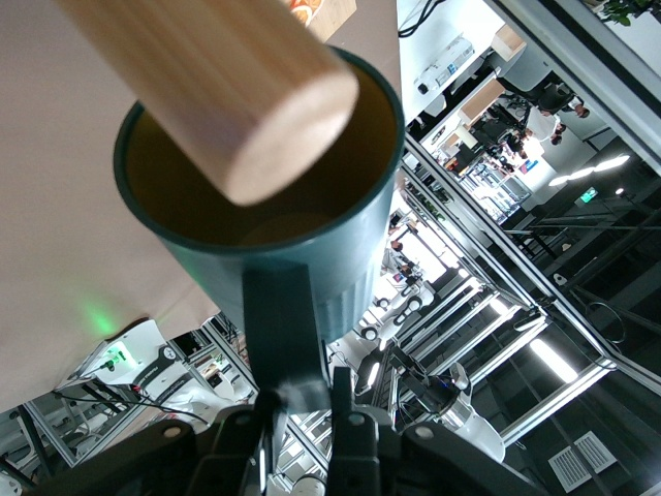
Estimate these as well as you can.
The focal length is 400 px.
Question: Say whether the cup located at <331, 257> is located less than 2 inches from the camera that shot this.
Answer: nope

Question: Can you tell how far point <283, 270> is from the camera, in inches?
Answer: 4 inches

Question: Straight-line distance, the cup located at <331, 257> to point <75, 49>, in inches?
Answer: 15 inches

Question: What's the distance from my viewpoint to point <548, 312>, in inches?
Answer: 67 inches

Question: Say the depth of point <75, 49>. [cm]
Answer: 35 centimetres

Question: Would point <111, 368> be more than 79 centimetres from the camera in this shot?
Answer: yep

